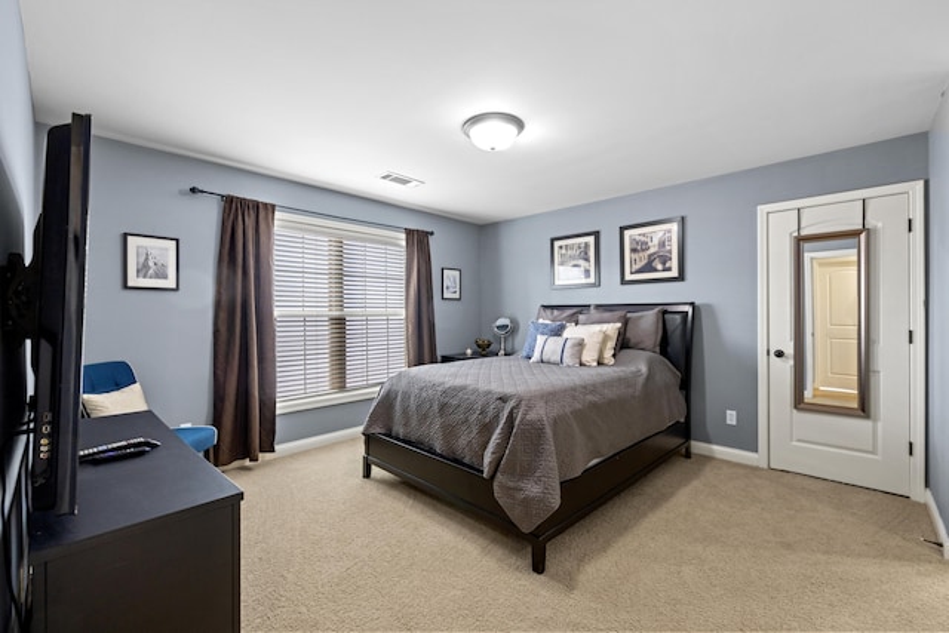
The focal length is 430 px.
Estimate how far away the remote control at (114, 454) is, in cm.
132.0
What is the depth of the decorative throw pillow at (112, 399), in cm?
259.8
